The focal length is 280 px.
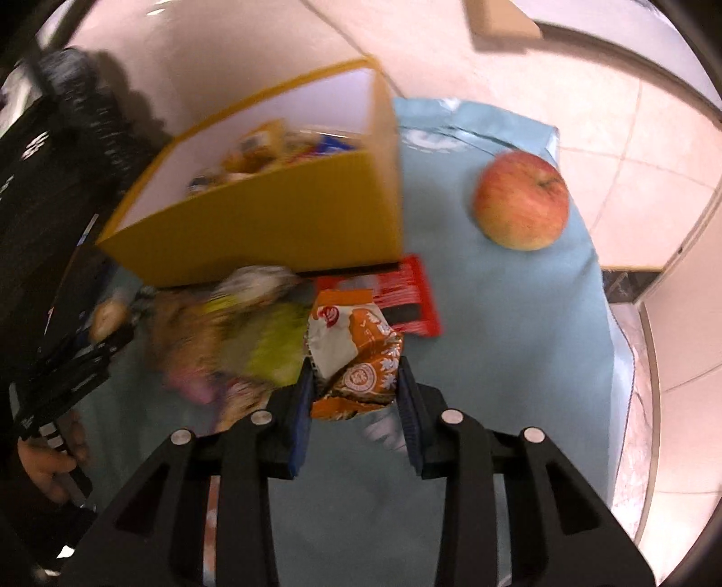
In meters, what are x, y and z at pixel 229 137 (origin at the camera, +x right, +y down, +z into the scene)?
(-0.190, -0.234, 0.333)

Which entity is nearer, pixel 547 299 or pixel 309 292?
pixel 547 299

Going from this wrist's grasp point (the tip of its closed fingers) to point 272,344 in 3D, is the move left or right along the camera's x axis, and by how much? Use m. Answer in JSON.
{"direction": "left", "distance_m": 0.067}

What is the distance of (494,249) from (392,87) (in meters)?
0.303

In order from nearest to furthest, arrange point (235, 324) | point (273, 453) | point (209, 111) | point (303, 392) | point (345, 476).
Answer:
point (273, 453)
point (303, 392)
point (345, 476)
point (235, 324)
point (209, 111)

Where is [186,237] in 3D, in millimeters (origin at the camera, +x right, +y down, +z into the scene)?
(-139, -47, 192)

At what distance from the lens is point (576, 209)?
8.12 inches

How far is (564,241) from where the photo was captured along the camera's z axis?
0.625 feet

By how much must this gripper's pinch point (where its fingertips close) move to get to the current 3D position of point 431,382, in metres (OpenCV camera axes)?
(0.050, 0.023, 0.050)

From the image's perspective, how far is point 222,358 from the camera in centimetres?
21.6

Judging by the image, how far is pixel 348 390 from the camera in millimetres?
101

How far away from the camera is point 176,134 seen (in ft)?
1.327

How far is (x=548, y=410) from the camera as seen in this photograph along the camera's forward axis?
140 millimetres

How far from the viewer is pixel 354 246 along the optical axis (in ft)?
0.637

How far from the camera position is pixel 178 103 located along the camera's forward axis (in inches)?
13.40

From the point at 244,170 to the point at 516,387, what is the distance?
0.378 meters

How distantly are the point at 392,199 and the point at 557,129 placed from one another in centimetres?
30.4

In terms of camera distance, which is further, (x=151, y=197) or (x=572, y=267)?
(x=151, y=197)

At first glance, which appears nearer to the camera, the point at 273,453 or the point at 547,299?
the point at 273,453

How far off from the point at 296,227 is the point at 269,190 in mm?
35

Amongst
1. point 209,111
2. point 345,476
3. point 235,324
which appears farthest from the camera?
point 209,111

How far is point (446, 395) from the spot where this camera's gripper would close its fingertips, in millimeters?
79

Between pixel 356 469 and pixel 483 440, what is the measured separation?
0.444ft

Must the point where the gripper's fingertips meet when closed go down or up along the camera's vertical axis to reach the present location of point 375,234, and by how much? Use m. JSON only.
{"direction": "up", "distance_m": 0.077}

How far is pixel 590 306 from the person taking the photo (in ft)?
0.517

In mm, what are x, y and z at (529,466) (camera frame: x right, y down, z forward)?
(44, 43, 50)

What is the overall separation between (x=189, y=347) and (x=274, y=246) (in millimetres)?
128
